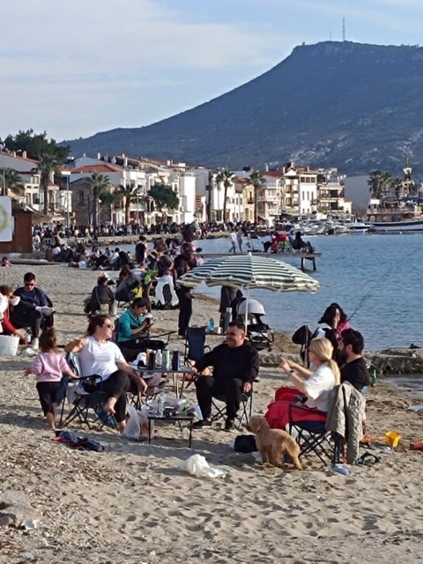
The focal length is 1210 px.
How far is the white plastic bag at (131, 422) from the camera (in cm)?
1149.2
